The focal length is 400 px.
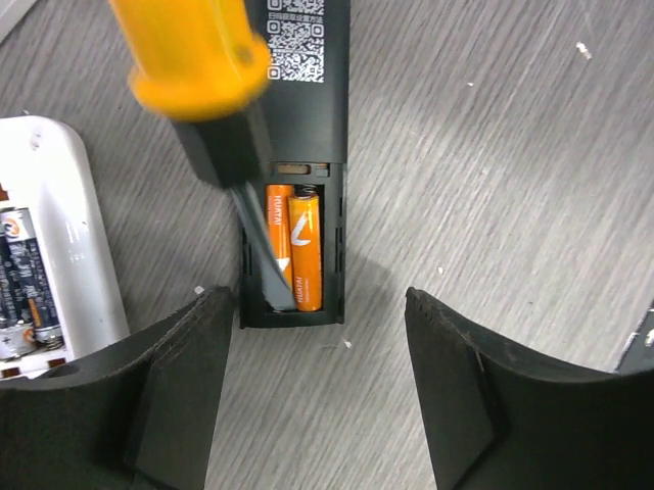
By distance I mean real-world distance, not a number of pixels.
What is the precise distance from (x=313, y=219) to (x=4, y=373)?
10.7cm

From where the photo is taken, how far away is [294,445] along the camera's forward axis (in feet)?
0.547

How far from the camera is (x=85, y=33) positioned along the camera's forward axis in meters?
0.134

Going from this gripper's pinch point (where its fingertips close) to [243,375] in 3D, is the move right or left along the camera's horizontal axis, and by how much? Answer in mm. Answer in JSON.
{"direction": "left", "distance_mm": 30}

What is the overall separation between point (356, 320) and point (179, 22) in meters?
0.136

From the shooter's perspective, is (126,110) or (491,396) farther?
(126,110)

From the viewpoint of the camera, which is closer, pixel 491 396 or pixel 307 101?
pixel 491 396

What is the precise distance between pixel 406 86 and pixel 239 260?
94 mm

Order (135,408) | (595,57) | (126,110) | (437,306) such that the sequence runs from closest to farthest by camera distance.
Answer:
1. (135,408)
2. (437,306)
3. (126,110)
4. (595,57)

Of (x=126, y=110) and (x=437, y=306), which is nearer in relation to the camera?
(x=437, y=306)

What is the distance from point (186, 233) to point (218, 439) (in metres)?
0.084

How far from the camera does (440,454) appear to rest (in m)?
0.105

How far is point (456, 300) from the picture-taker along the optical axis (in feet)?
0.564

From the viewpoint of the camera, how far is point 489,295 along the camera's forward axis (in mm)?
175

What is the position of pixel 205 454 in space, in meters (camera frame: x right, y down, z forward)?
(-0.035, 0.060, 0.114)

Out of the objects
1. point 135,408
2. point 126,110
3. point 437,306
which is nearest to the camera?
point 135,408

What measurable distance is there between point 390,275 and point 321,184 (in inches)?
1.96

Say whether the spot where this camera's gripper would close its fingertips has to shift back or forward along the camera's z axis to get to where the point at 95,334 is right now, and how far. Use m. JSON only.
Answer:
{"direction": "back", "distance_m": 0.020}

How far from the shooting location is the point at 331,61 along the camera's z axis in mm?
138

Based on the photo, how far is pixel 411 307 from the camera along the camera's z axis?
0.138 metres

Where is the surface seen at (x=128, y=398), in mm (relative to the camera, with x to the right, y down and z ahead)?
(-35, 26, 69)

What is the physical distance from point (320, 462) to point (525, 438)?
0.128 meters

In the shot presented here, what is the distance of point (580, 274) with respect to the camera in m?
0.182

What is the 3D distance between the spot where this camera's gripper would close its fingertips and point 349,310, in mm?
20

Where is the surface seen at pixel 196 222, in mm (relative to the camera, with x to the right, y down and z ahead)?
(-49, -9, 148)

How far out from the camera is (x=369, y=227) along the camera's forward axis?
16.1 cm

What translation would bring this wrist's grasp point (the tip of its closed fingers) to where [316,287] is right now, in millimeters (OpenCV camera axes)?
(-1, -4, -8)
